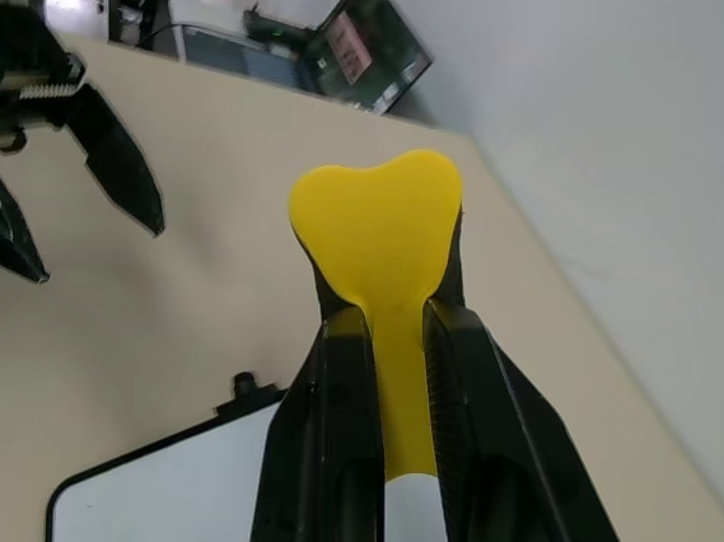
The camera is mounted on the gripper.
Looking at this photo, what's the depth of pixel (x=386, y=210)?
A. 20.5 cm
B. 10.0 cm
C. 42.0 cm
B. 10.0 cm
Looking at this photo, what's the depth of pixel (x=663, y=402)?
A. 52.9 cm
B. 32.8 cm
A. 52.9 cm
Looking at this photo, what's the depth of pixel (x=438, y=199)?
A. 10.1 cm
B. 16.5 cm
A. 10.1 cm
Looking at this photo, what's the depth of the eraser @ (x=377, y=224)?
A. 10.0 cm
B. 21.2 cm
A. 10.0 cm
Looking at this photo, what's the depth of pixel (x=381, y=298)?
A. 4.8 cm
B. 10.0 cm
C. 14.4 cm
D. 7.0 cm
B. 10.0 cm
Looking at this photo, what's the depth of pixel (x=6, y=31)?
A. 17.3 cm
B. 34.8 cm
A. 17.3 cm
